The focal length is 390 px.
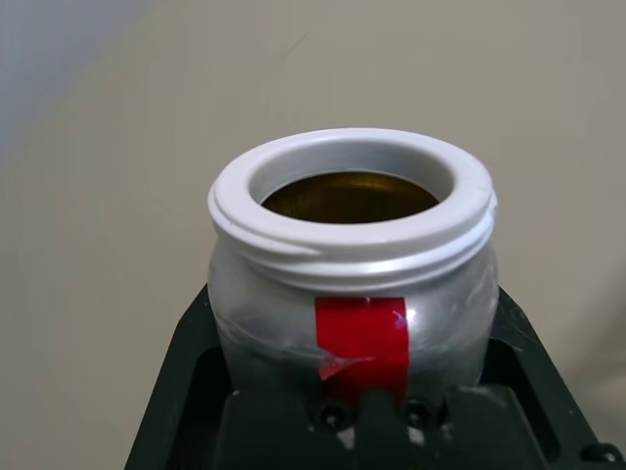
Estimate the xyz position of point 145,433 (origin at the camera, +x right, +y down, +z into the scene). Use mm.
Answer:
(-29, 34, 65)

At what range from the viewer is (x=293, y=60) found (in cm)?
38.8

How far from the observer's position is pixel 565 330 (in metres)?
0.158

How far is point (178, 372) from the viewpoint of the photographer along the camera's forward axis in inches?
2.95

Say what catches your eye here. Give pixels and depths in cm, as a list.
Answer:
- bottle [351, 293]: 6.6 cm

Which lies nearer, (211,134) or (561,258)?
(561,258)

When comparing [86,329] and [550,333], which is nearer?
[550,333]

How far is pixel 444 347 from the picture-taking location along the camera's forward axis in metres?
0.069

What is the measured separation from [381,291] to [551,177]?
17.8cm

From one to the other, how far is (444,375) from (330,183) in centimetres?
5.1

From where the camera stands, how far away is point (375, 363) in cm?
6.6

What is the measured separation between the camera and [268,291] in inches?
2.78

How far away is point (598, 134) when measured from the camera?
20.1 cm

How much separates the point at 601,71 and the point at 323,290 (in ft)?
0.811

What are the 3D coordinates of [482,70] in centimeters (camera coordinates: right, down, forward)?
(11.4, -11.4, 26.2)

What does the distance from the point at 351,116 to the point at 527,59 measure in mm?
123

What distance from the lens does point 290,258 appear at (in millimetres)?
66

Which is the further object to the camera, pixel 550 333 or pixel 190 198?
pixel 190 198
